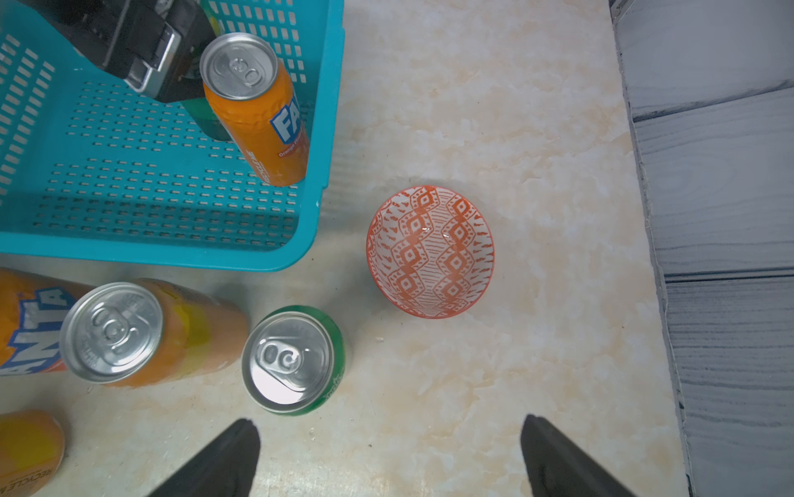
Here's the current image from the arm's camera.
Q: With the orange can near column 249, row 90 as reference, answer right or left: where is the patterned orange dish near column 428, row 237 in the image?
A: right
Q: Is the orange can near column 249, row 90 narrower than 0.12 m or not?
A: yes
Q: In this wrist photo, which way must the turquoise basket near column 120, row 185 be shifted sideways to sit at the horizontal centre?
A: right
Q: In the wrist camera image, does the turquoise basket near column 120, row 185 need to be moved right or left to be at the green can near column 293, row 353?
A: right
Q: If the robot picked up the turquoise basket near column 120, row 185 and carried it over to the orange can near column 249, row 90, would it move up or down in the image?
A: up
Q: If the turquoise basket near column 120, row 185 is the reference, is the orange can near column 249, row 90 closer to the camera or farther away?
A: closer
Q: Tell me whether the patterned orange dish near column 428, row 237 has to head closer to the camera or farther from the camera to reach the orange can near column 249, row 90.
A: closer
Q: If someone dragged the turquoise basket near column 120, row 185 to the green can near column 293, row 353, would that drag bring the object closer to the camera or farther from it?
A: closer
